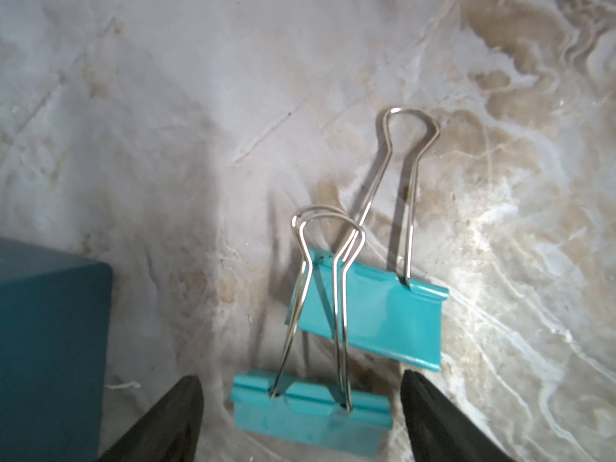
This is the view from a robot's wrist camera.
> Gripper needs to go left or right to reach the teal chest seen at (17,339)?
left
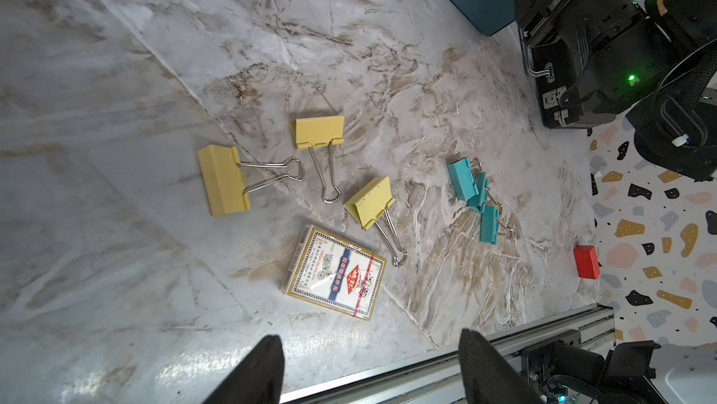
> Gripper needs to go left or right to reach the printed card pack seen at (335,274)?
left
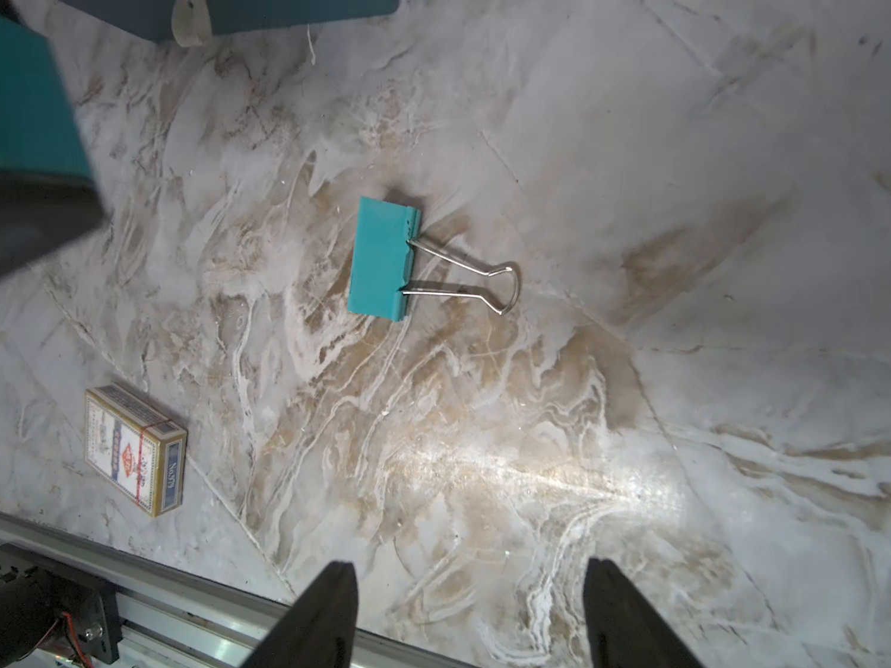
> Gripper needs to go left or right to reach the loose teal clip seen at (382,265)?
left
